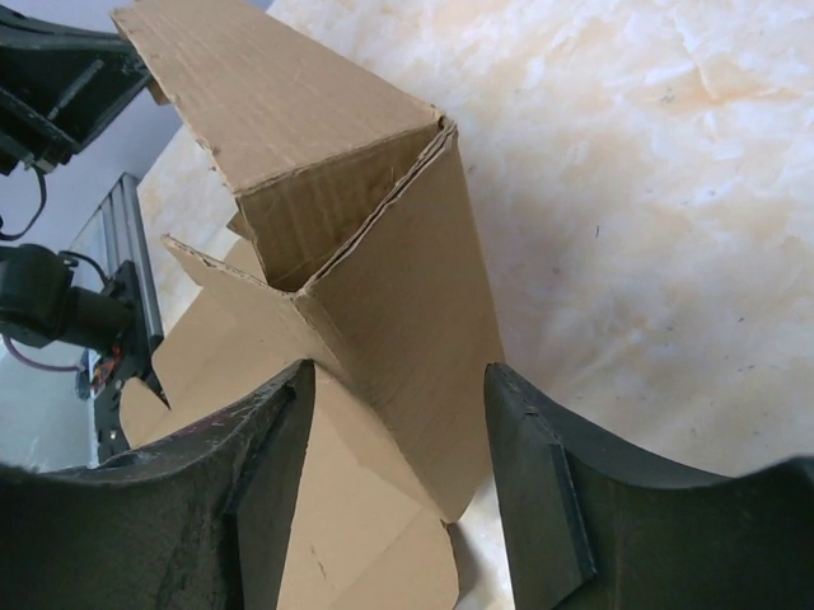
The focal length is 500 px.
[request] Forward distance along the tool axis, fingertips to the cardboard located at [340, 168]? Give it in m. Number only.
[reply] 0.028
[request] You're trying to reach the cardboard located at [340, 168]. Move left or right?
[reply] left
